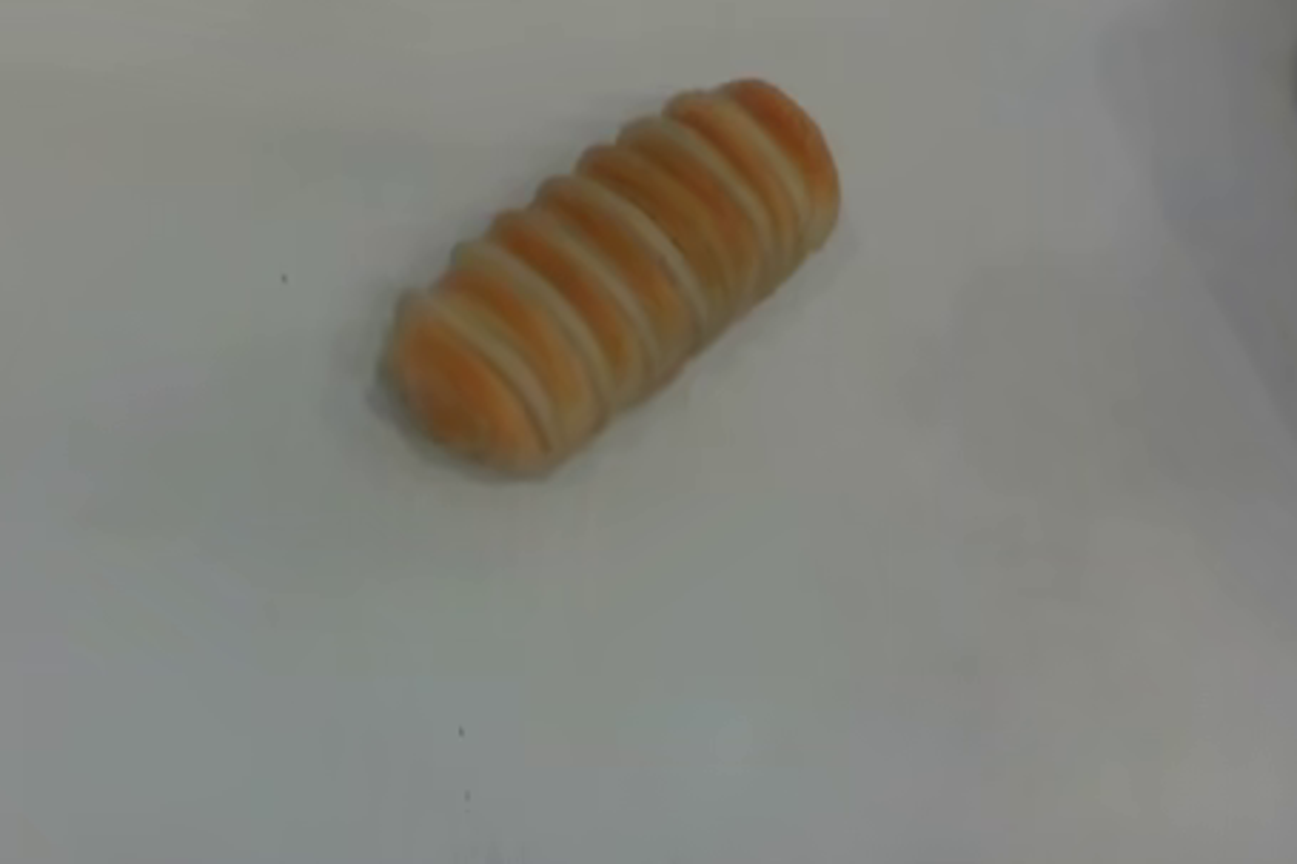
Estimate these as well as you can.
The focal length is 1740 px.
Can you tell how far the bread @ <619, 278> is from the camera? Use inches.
18.3 inches

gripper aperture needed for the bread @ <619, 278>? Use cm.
6.3 centimeters

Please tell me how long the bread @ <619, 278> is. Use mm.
145 millimeters

